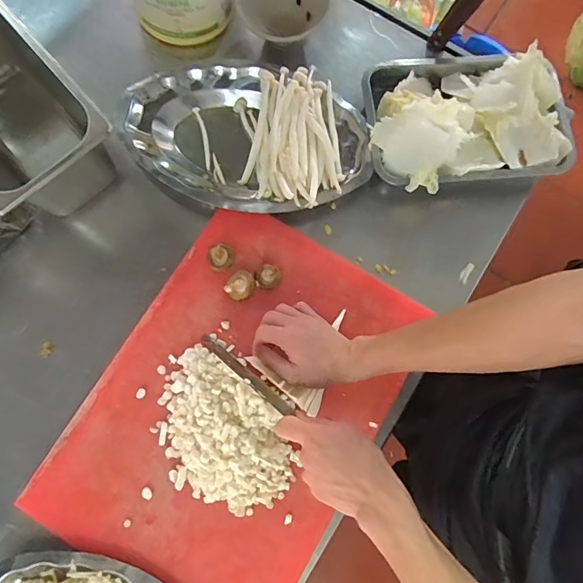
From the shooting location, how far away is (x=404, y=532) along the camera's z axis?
1.275 feet

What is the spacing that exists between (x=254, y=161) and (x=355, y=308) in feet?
0.899

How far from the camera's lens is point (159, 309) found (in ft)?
1.961

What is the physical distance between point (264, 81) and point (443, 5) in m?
1.293

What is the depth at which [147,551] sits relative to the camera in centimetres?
53.4

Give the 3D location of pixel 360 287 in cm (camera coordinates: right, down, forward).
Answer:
(9.7, -0.5, 61.4)

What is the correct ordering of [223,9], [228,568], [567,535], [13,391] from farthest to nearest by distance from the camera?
[223,9]
[13,391]
[228,568]
[567,535]

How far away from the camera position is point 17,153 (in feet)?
2.236

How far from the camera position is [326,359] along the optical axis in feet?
1.694

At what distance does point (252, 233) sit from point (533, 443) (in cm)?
41.9

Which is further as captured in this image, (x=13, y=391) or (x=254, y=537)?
(x=13, y=391)

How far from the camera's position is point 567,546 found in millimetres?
320

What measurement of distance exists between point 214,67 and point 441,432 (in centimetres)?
61.1

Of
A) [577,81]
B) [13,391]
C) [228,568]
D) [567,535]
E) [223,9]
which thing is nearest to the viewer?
[567,535]

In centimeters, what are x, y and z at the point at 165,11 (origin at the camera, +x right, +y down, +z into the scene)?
(-19.3, -42.7, 66.4)

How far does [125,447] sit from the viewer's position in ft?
1.853

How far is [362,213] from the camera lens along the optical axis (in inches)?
26.82

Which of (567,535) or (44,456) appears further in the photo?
(44,456)

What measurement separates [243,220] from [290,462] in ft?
1.094

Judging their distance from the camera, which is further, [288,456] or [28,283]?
[28,283]

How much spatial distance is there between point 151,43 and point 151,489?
0.687 meters

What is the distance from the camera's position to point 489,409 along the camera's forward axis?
469 millimetres

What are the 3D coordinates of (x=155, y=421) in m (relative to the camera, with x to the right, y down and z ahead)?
(-0.179, 0.171, 0.570)
